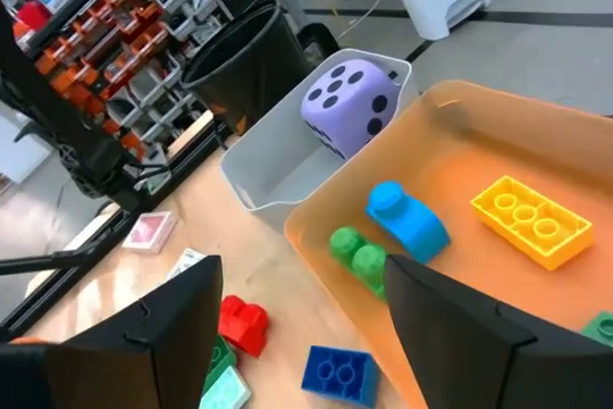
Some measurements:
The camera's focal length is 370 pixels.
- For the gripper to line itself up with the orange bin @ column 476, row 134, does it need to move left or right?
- Right
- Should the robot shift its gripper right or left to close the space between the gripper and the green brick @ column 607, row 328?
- Right
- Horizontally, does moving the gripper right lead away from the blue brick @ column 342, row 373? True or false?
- False
